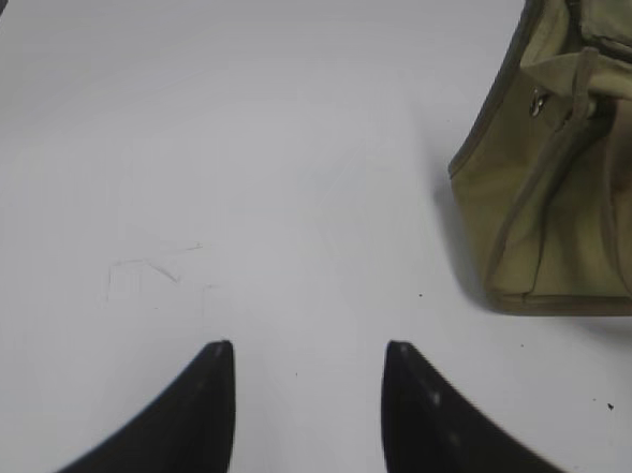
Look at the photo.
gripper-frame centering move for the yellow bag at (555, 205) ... right by 17.7 cm / down by 3.5 cm
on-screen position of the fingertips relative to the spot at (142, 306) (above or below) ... below
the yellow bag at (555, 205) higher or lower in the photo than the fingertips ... higher
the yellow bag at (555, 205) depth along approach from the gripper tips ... 25.9 cm
